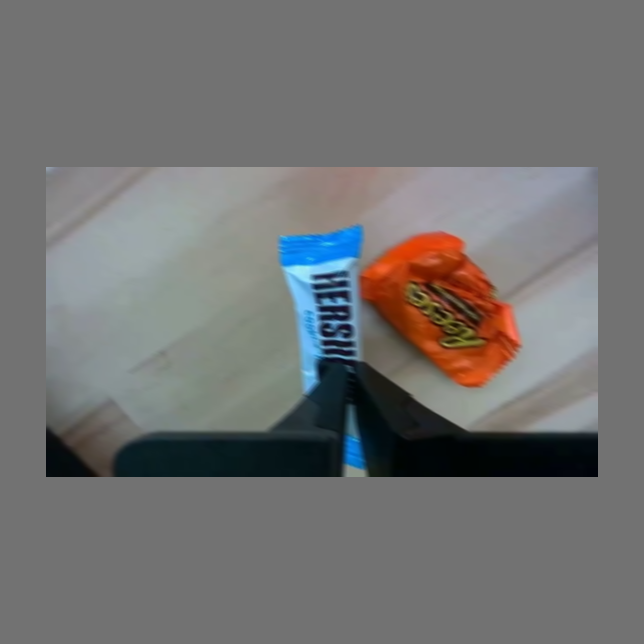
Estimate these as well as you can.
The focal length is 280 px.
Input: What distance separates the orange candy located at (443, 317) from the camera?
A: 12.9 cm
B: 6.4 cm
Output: A
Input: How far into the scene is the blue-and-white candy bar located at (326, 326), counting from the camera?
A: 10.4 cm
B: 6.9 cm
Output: A
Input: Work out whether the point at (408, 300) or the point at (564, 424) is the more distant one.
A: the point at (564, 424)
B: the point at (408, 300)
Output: A
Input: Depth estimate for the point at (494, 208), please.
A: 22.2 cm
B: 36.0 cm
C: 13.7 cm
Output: C
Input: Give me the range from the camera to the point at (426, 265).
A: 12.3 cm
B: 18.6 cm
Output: A
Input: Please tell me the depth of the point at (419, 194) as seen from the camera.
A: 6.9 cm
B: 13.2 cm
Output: B
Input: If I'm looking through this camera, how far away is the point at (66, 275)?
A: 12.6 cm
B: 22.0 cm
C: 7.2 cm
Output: A
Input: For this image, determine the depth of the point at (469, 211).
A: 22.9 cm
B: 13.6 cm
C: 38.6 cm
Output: B
